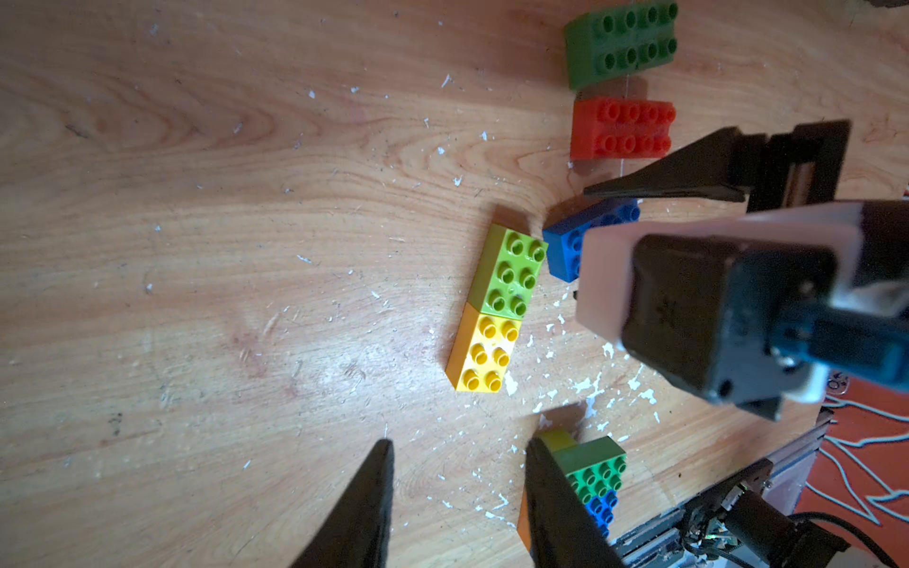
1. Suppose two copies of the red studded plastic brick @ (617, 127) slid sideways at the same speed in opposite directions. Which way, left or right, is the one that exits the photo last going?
Left
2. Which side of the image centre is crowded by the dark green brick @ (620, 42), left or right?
Right
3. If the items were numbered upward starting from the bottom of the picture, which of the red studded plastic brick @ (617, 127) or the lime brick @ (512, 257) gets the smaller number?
The lime brick
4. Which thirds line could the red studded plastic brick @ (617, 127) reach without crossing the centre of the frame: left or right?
Right
